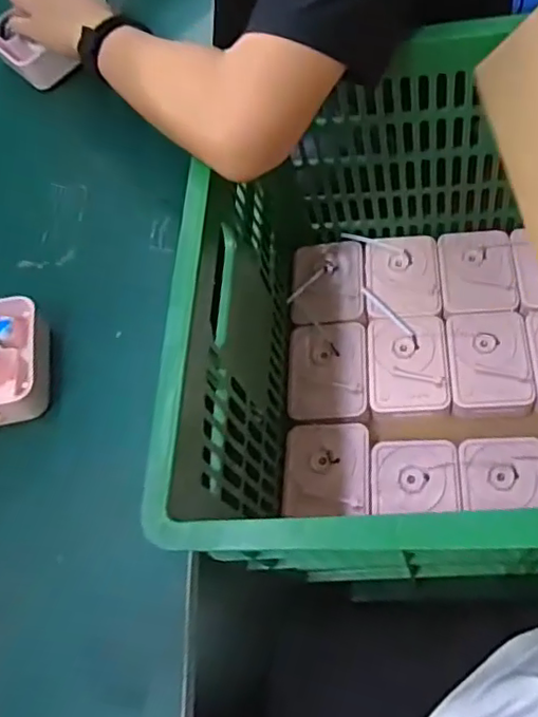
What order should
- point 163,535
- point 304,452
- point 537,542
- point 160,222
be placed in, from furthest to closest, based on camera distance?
point 304,452 > point 160,222 > point 163,535 > point 537,542

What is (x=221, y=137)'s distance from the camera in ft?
1.624

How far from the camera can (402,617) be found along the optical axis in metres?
0.602

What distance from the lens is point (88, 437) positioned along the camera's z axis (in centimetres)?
55.2

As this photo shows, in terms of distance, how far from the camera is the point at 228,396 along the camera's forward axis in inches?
21.91

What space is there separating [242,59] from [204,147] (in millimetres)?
75

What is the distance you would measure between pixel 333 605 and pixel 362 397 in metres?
0.237

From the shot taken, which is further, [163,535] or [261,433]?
[261,433]

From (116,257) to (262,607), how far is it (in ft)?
1.144

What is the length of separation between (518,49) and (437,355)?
35.8 cm

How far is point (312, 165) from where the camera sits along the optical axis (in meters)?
0.720

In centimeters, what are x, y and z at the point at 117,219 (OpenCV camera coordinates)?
(-14.2, -13.9, 62.4)

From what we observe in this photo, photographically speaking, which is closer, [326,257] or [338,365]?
[338,365]

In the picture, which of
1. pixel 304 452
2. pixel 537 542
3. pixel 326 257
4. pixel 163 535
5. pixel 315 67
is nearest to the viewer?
pixel 537 542

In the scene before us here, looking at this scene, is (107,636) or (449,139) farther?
(449,139)

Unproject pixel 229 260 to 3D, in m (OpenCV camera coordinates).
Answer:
(-0.034, -0.096, 0.597)

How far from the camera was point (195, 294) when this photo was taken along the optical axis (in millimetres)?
492

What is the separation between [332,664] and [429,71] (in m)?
0.572

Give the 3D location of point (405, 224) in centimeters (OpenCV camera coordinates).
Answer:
(18.4, -18.2, 80.1)

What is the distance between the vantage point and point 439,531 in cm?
37.6

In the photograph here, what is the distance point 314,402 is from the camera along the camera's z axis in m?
0.752

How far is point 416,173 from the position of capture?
2.343ft

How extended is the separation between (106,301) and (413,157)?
37.6 centimetres
